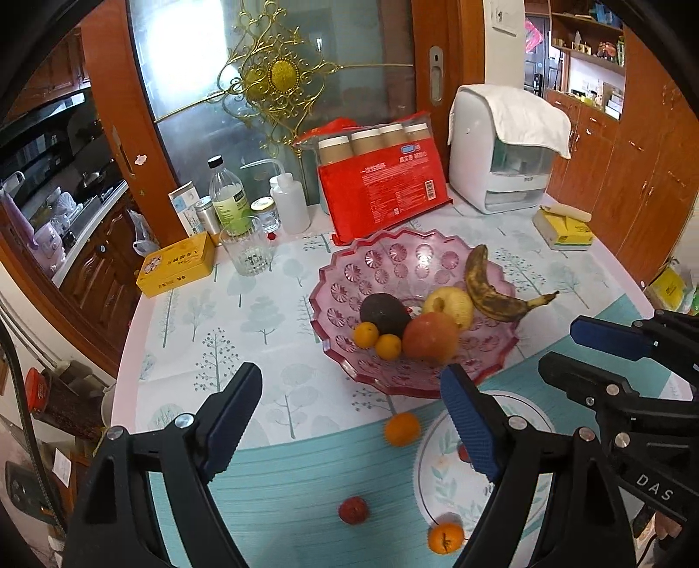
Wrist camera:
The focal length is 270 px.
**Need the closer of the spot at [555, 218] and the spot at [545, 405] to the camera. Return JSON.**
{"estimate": "spot at [545, 405]"}

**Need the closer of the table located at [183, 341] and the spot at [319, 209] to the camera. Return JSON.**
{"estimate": "table located at [183, 341]"}

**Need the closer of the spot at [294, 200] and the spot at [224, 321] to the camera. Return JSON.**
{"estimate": "spot at [224, 321]"}

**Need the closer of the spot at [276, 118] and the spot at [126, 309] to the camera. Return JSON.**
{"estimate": "spot at [276, 118]"}

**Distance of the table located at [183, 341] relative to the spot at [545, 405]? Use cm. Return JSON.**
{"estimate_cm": 57.7}

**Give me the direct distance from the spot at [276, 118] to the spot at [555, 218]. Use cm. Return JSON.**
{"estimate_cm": 65.7}

